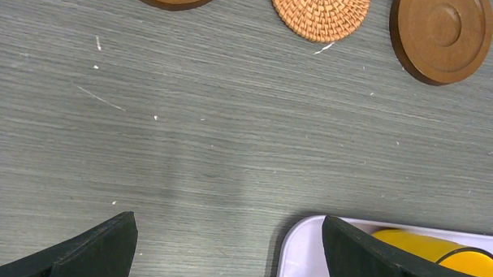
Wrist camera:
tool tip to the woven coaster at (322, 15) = 8.5in
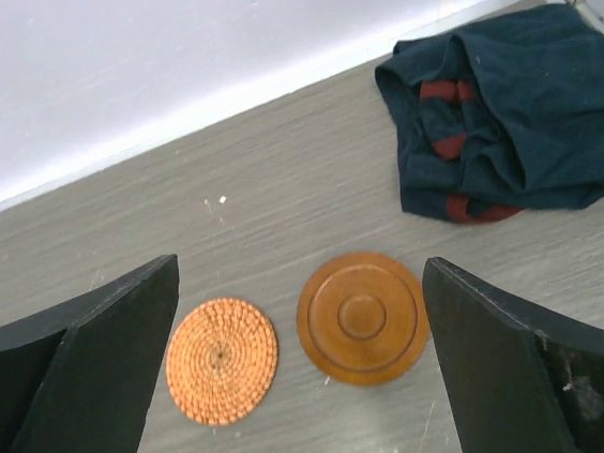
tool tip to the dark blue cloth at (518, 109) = 10.1in
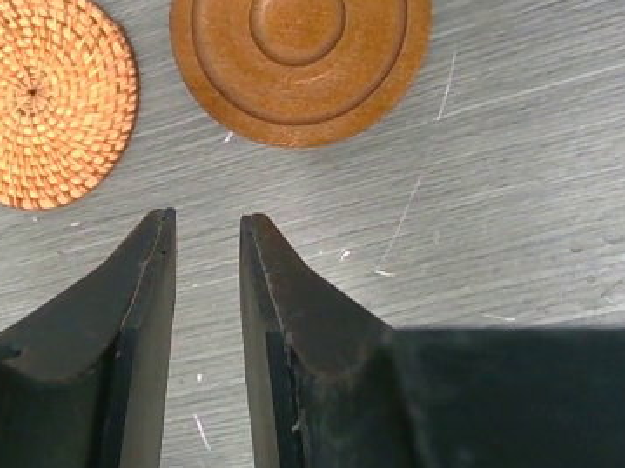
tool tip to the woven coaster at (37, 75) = 7.9in
